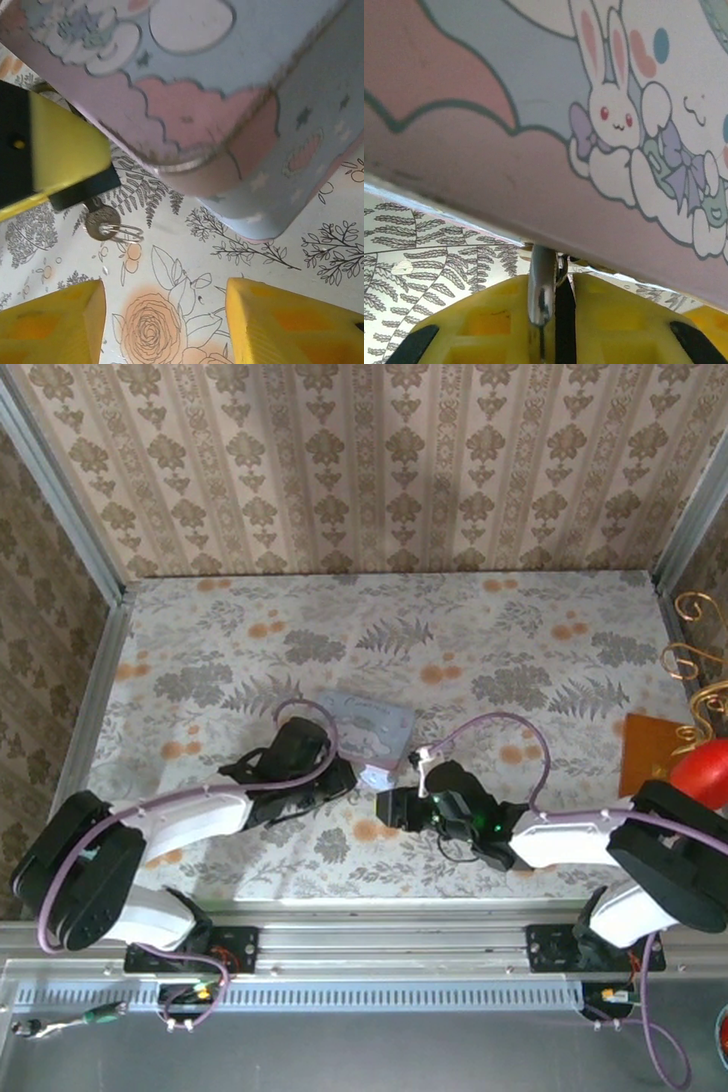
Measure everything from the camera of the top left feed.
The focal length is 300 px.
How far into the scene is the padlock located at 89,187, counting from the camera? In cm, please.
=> Roughly 12.4 centimetres from the viewpoint.
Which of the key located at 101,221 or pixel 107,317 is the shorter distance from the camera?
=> pixel 107,317
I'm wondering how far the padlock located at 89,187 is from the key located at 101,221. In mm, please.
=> Roughly 74 millimetres in a straight line.
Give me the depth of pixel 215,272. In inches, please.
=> It's about 5.6 inches away.
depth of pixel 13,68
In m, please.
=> Depth: 0.357 metres.
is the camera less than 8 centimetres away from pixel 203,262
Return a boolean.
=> false
